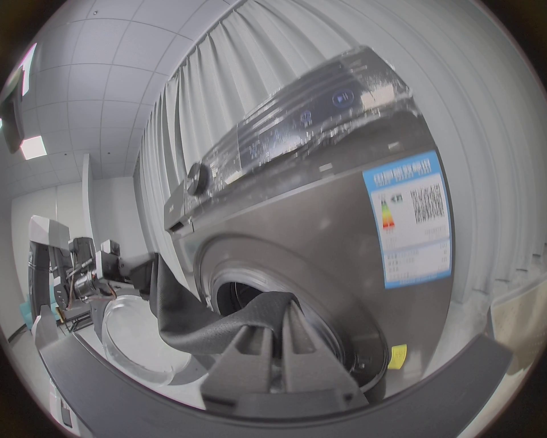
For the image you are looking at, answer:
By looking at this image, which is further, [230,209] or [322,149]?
[230,209]

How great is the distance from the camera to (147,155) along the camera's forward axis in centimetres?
157.5

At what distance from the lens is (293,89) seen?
0.430 ft

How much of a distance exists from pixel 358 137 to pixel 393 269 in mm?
122

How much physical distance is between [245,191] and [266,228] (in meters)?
0.054

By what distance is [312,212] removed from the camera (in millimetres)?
146

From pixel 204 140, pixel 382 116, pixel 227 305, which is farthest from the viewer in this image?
pixel 204 140

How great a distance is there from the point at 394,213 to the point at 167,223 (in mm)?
510

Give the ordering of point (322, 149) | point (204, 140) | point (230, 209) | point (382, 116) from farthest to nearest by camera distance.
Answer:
point (204, 140) > point (230, 209) > point (322, 149) > point (382, 116)

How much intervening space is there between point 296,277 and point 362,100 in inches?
7.80

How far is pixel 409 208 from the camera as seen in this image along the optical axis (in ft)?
0.314

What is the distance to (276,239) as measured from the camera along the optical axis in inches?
7.07

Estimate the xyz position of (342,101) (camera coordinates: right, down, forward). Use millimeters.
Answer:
(59, -101, 101)

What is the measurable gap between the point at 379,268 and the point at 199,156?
4.208 feet

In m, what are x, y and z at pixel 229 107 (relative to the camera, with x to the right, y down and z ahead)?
(-0.310, -0.772, 0.861)

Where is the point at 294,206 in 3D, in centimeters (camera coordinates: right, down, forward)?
(2.1, -1.3, 15.5)

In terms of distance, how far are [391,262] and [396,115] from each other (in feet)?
0.411

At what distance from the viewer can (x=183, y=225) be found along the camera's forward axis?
32.6 cm

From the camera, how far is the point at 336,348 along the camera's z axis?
160mm

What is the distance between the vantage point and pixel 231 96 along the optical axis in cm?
84.1

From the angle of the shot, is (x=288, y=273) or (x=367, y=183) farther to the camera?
(x=288, y=273)

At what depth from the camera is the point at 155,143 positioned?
1.394 metres

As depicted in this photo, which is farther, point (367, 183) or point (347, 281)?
point (347, 281)
